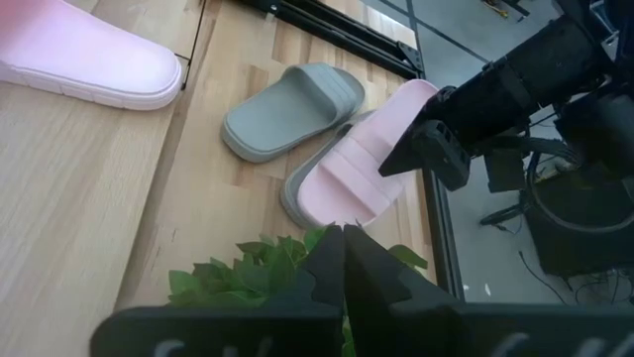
Width of the grey slide seen at x=315, y=95 please.
A. 5.2 centimetres B. 9.1 centimetres
B.
Please determine how far apart the grey slide seen at x=315, y=95 and the pale pink slide seen at x=71, y=56 are.
A. 13.4 centimetres B. 54.3 centimetres C. 27.0 centimetres
C.
Quick one: the grey slide seen at x=315, y=95 or the pale pink slide seen at x=71, y=56, which is farther out from the camera?
A. the pale pink slide B. the grey slide
B.
